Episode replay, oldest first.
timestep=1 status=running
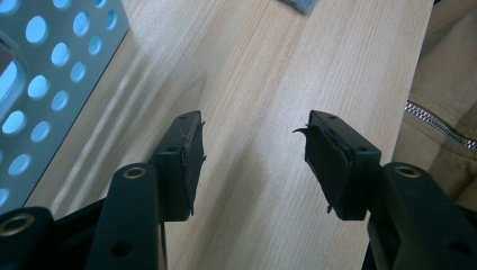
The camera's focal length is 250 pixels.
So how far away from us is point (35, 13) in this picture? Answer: Close to 3.0 inches.
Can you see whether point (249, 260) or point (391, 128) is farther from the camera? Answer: It would be point (391, 128).
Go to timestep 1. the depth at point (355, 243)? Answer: It's 5.5 inches away.
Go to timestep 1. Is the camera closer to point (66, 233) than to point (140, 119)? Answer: Yes
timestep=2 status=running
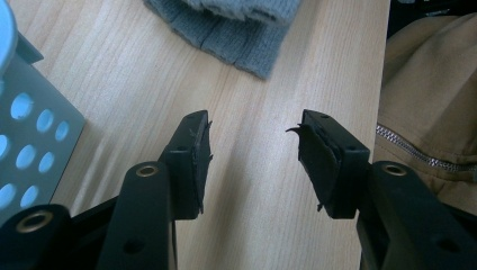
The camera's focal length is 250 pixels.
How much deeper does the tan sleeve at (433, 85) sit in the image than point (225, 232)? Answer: By about 2.6 inches.
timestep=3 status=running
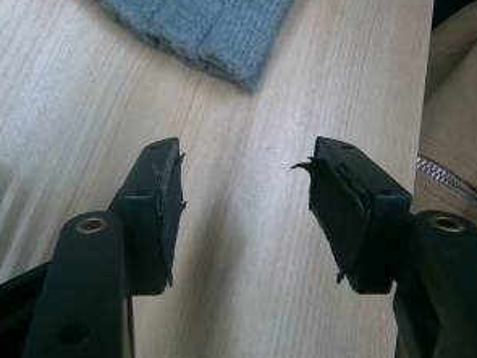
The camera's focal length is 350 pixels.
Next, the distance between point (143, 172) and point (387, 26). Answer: ~6.5 inches
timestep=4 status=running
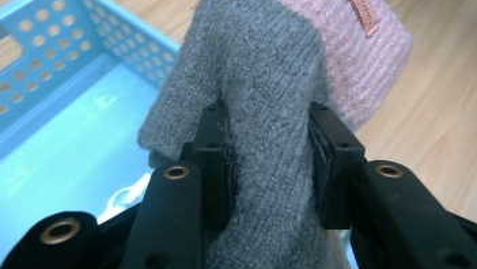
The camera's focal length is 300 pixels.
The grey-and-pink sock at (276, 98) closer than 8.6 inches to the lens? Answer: Yes
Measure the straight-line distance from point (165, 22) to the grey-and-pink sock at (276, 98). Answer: 11.0 inches or so.
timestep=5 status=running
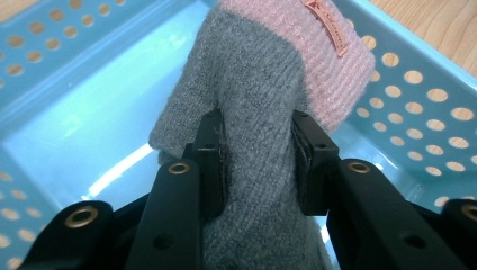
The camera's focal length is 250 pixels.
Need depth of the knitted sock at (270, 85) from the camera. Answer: About 3.9 inches.
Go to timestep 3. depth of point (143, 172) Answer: I'd estimate 3.4 inches.
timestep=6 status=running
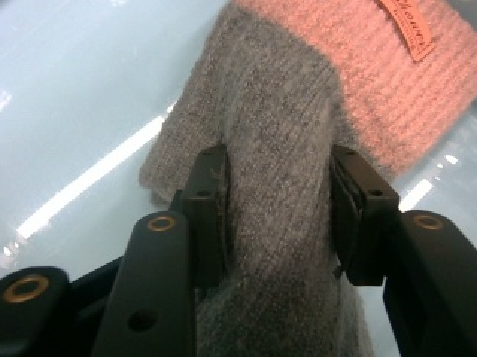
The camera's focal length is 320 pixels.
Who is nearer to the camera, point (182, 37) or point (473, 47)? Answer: The nearer one is point (473, 47).
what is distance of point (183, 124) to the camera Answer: Somewhere near 4.1 inches.
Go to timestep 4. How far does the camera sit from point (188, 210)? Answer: 2.5 inches.
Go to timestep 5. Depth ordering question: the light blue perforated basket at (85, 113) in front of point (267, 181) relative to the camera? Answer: No
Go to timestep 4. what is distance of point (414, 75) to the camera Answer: Point (414, 75) sits about 12.2 inches away.
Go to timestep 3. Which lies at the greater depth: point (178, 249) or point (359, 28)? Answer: Point (359, 28) lies farther out.
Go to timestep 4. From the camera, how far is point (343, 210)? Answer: It's about 3.3 inches away.
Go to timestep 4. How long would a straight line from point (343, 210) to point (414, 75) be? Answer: Estimated: 11.4 inches.
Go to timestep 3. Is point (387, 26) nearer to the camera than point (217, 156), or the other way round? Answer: Point (217, 156) is in front.
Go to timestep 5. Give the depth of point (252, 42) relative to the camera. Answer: That's 4.1 inches.
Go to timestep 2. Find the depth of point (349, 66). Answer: Around 7.1 inches.
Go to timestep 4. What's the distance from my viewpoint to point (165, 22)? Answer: Its depth is about 13.1 inches.
